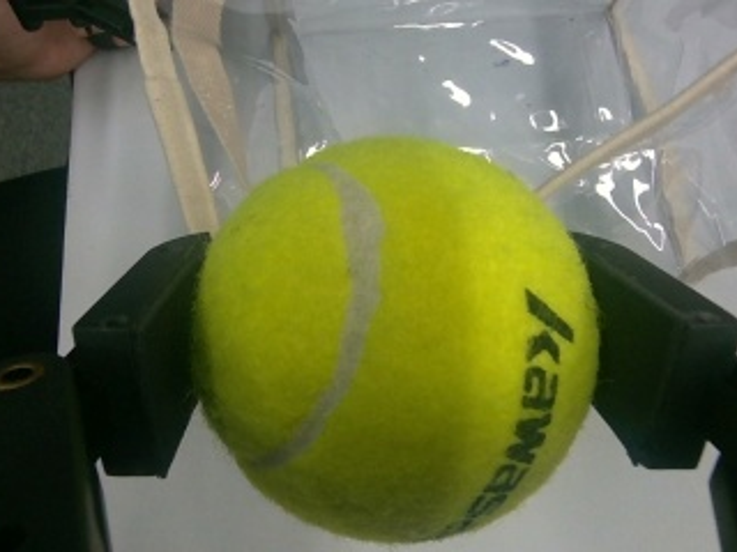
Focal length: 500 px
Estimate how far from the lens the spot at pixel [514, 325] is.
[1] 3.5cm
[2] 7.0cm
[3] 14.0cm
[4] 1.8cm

[2] 7.0cm

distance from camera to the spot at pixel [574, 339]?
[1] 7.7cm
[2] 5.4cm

[1] 7.7cm

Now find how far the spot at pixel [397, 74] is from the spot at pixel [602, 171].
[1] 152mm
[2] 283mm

[1] 152mm

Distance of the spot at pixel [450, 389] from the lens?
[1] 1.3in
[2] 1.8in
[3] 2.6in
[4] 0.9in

[3] 2.6in

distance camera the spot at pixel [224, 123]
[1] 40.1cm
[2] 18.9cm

[2] 18.9cm

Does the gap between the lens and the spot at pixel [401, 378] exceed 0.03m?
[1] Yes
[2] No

[1] Yes

